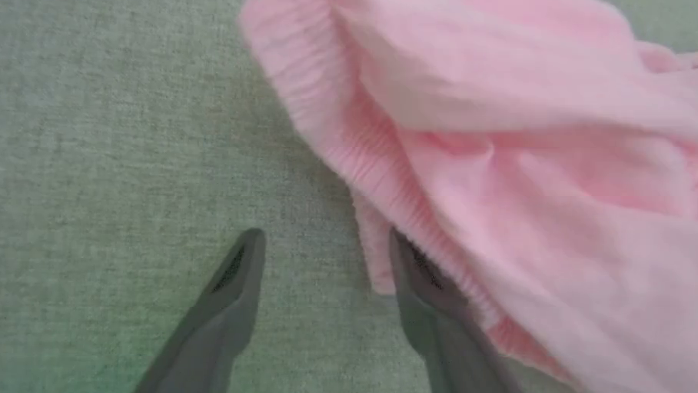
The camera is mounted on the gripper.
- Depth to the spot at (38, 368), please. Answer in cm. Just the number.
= 8.4
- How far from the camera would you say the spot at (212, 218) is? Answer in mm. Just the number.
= 109
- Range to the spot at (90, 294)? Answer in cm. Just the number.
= 9.3
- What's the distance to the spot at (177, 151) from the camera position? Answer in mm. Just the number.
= 111
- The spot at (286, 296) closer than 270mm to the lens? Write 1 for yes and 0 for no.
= 1
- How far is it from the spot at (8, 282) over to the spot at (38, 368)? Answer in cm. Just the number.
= 2.3
